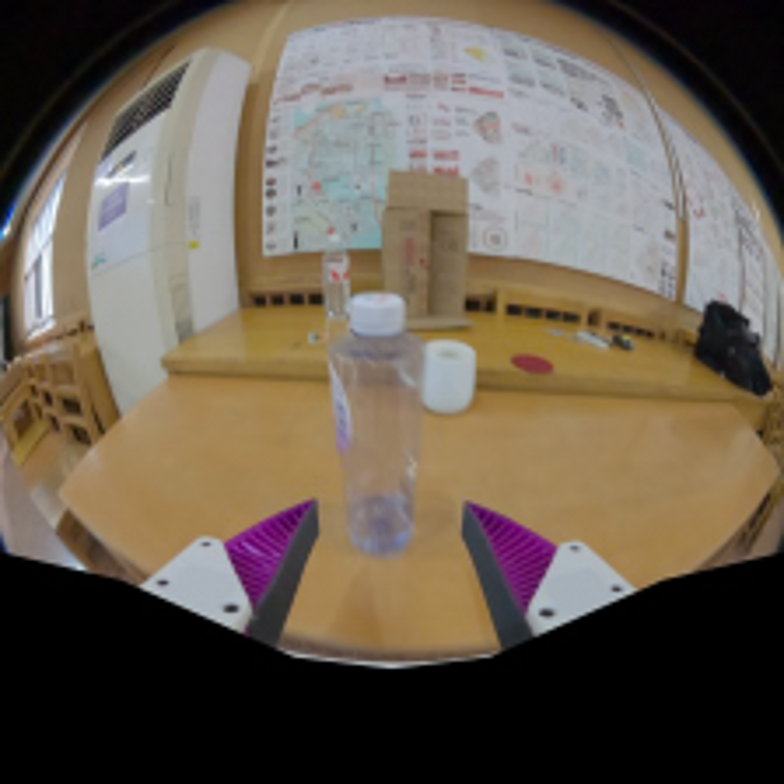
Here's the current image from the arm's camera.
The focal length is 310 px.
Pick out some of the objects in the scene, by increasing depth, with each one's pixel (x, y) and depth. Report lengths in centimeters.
- clear plastic bottle: [376, 369]; 17.4 cm
- white cup: [449, 365]; 44.8 cm
- red round coaster: [526, 362]; 57.3 cm
- cardboard box: [425, 225]; 67.9 cm
- clear plastic bottle: [334, 257]; 71.8 cm
- wooden chair: [610, 320]; 90.5 cm
- wooden chair: [547, 306]; 92.3 cm
- wooden chair: [477, 295]; 96.5 cm
- wooden chair: [295, 295]; 102.1 cm

